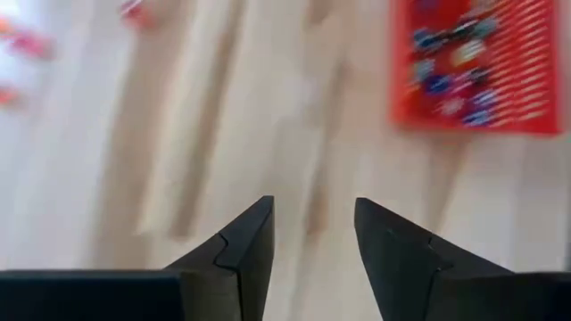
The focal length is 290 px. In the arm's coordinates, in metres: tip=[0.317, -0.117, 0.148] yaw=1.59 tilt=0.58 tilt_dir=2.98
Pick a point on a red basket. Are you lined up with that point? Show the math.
Red basket: pixel (522, 44)
Going straight down, the gripper lands at: (281, 220)
Offset right in the picture ≈ 0.187 m
Offset up in the picture ≈ 0.135 m
Picture right, in the arm's axes = (cos(yaw), sin(yaw)) = (cos(1.59), sin(1.59)) = (-0.019, 1.000)
Picture up, in the arm's axes = (-sin(yaw), cos(yaw)) = (-1.000, -0.019)
Move = offset right × picture right + offset up × picture up = 0.187 × (-0.019, 1.000) + 0.135 × (-1.000, -0.019) = (-0.139, 0.184) m
Goal = tip + move = (0.317, -0.117) + (-0.139, 0.184) = (0.178, 0.067) m
Distance to move = √((-0.139)² + 0.184²) = 0.231 m
Lined up (within 0.02 m)? 0.231 ≥ 0.02, so no
